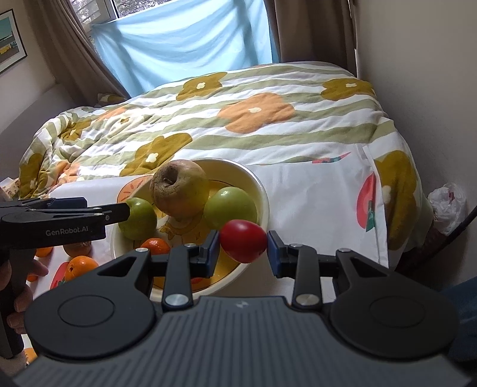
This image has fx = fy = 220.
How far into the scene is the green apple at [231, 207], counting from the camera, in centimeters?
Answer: 21.8 centimeters
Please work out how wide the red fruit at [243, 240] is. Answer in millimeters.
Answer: 30 millimeters
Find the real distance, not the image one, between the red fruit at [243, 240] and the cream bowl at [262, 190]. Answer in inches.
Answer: 4.7 inches
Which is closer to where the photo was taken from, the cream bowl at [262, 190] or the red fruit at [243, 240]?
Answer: the red fruit
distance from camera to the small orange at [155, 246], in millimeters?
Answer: 221 millimeters
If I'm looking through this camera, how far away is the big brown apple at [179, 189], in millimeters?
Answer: 239 millimeters
